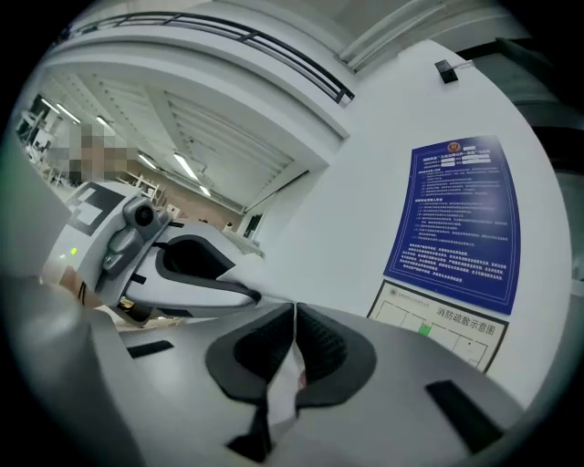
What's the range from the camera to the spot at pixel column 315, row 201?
86.8 cm.

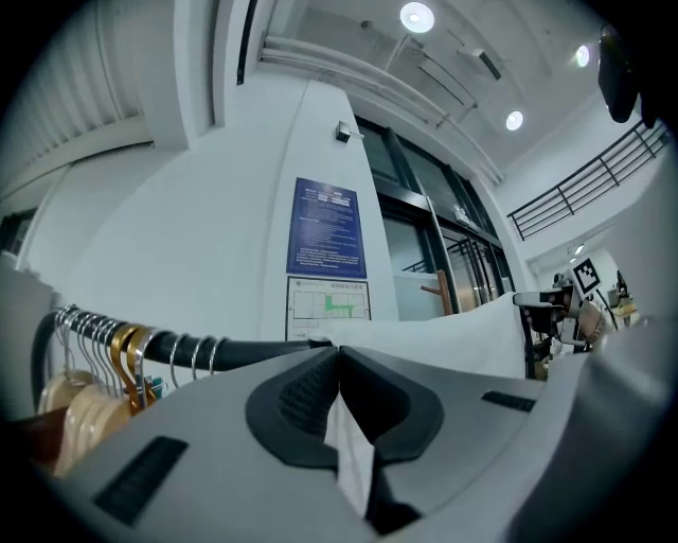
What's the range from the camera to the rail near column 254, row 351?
10.4 cm.

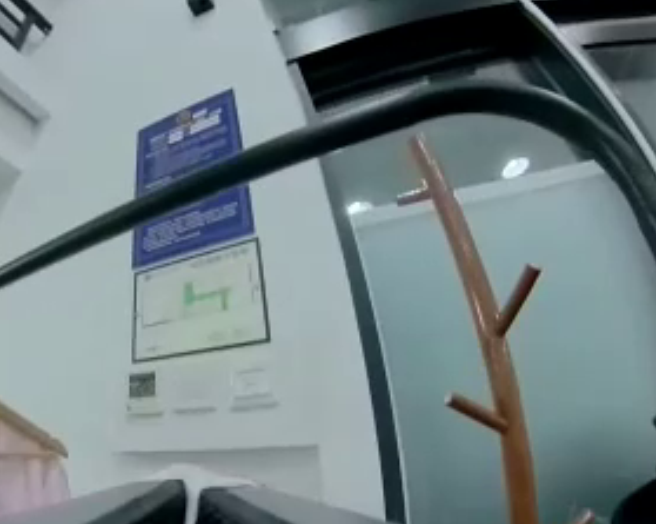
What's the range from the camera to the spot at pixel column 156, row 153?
84.1 cm.

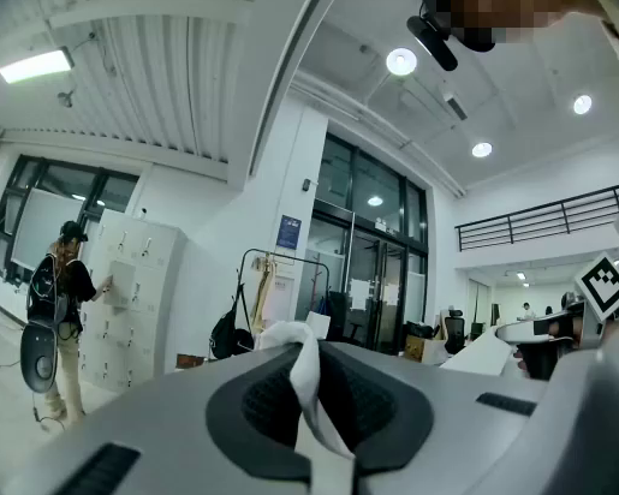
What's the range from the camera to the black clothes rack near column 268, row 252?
198.8 cm.

